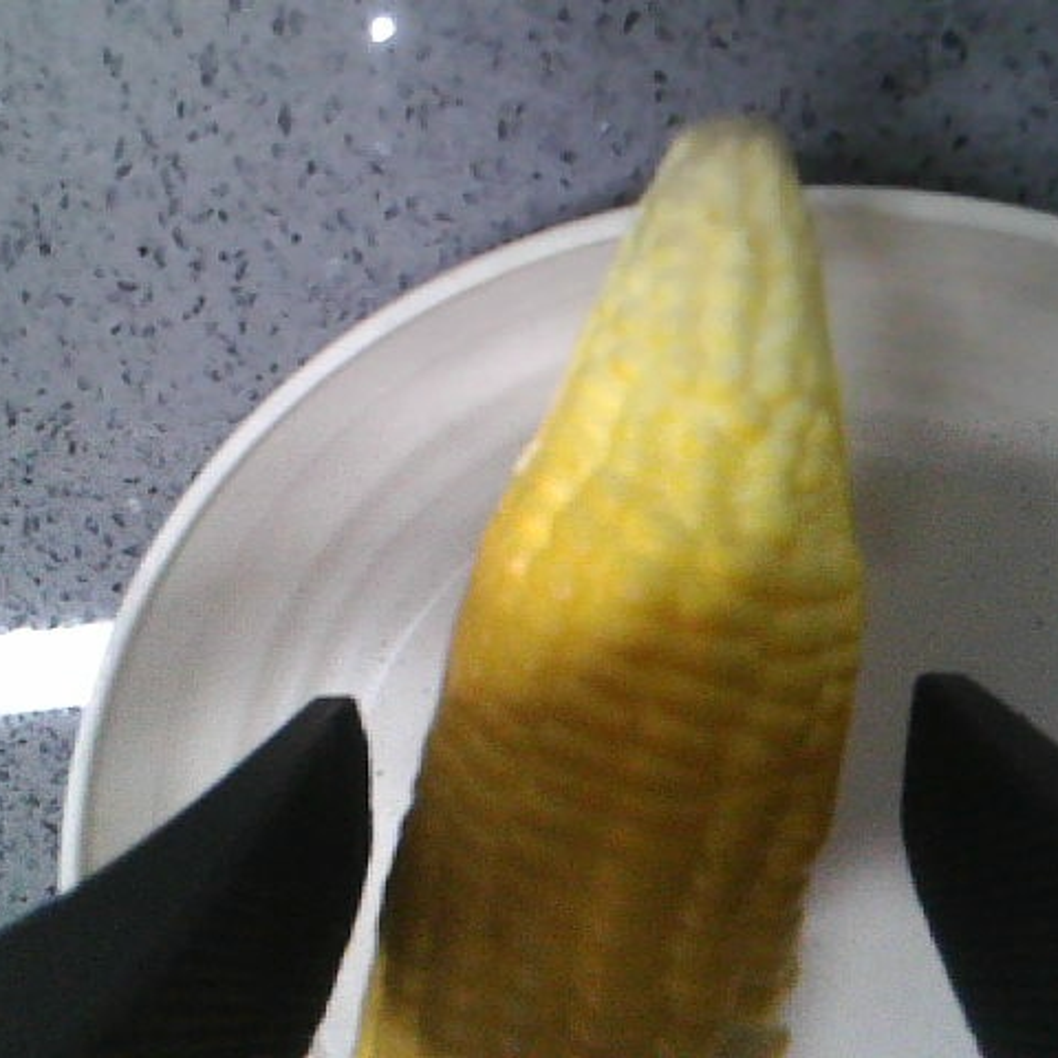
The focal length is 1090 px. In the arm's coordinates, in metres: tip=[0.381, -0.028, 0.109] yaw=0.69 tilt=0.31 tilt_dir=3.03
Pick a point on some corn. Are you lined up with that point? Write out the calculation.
Corn: pixel (613, 832)
Where the gripper would land: (640, 749)
Error right in the image ~ 0.003 m
Error up in the image ~ 0.002 m
Image right, in the arm's axes = (cos(yaw), sin(yaw)) = (cos(0.69), sin(0.69)) = (0.771, 0.637)
Image up, in the arm's axes = (-sin(yaw), cos(yaw)) = (-0.637, 0.771)
Move = error right * image right + error up * image up = 0.003 * (0.771, 0.637) + 0.002 * (-0.637, 0.771) = (0.001, 0.003) m
Target = tip + move = (0.381, -0.028) + (0.001, 0.003) = (0.382, -0.025) m
Distance to move = sqrt(0.001**2 + 0.003**2) = 0.003 m
Lined up (within 0.02 m)? 0.003 < 0.02, so yes
